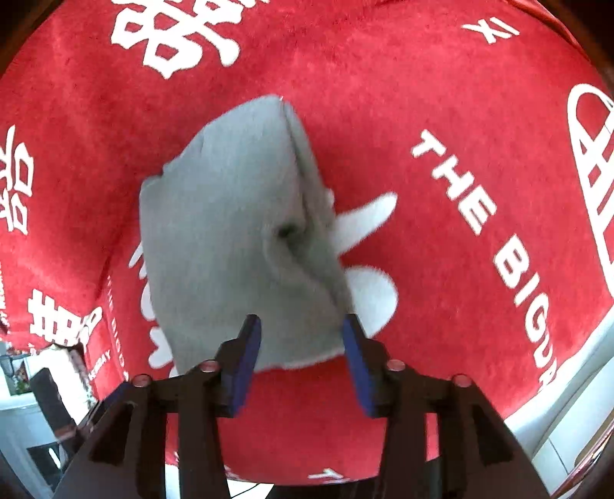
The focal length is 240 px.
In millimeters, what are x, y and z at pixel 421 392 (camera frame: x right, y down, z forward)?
(39, 44, 62)

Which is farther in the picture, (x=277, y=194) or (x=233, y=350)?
(x=277, y=194)

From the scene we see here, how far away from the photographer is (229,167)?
0.645ft

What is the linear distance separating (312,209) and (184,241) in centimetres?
13.3

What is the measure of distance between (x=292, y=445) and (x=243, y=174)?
24.1 cm

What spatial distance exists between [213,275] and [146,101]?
0.237 meters

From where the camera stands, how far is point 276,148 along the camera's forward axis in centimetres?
17.7

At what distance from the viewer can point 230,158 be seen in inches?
7.77

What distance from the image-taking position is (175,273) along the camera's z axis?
0.701 ft

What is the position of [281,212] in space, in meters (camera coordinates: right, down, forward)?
(-0.016, -0.033, 0.168)

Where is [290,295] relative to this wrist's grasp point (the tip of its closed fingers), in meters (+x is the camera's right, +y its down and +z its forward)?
(-0.010, -0.011, 0.032)

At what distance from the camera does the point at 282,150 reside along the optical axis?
0.577ft

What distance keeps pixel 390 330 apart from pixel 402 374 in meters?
0.074

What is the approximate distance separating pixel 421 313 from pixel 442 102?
17.3cm

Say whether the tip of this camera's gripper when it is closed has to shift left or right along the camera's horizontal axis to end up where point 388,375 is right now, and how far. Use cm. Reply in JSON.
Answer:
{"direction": "right", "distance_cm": 2.9}

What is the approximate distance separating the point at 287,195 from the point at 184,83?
8.55 inches

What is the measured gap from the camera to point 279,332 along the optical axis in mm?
162

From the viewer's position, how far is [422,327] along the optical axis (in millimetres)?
135

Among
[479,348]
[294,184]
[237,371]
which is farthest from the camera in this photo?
[294,184]

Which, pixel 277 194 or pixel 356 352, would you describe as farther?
pixel 277 194

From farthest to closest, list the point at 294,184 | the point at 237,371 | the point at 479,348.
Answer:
the point at 294,184
the point at 479,348
the point at 237,371

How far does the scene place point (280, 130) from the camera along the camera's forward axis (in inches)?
6.99

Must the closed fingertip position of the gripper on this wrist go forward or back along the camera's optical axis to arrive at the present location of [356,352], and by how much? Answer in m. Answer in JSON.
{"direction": "back", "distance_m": 0.036}

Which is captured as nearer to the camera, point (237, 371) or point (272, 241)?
point (237, 371)

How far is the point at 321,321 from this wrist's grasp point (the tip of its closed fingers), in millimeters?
26

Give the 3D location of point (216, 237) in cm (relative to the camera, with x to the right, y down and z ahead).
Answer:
(-7.5, -1.8, 19.4)

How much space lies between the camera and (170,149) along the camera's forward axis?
10.68 inches
